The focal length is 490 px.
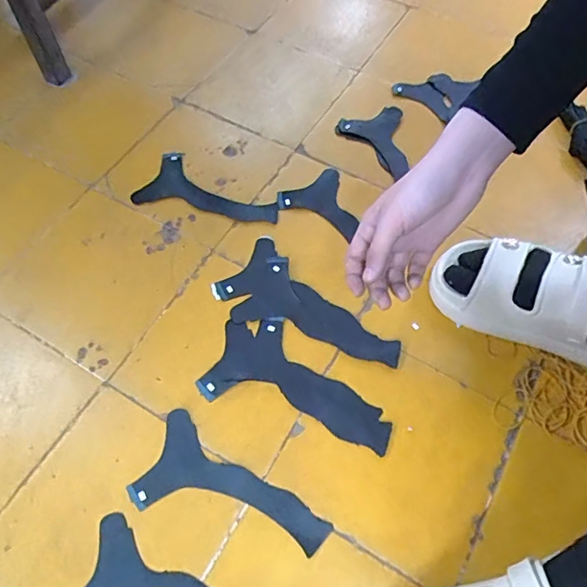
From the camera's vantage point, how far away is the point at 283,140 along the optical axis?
0.709 m

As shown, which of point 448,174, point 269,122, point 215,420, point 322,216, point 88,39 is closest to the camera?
point 448,174

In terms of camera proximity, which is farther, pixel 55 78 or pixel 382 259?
pixel 55 78

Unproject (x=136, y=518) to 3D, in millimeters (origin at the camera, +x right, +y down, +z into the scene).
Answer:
(-150, 215, 472)

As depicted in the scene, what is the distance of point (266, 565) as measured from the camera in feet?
1.489

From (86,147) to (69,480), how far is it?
0.569 metres

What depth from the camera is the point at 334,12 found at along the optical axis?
0.860m

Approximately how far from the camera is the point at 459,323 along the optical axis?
0.567 meters

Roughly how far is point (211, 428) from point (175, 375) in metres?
0.071

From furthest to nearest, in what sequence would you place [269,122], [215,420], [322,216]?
[269,122] > [322,216] > [215,420]

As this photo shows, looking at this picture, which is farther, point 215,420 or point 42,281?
point 42,281

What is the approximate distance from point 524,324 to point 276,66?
54.1 centimetres

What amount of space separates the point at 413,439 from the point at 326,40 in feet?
2.123

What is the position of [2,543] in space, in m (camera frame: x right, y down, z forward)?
(-0.272, 0.234, 0.462)

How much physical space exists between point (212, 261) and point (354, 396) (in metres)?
0.236

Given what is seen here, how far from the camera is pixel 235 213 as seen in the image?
0.643 metres

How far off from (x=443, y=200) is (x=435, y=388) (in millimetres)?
227

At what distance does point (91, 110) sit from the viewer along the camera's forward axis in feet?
2.652

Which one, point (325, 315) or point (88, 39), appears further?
point (88, 39)

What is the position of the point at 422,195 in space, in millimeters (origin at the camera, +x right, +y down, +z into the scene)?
(102, -77, 391)

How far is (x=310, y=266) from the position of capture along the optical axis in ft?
1.944

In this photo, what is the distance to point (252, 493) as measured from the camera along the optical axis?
48.1 cm

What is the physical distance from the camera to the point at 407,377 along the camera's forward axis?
0.537m
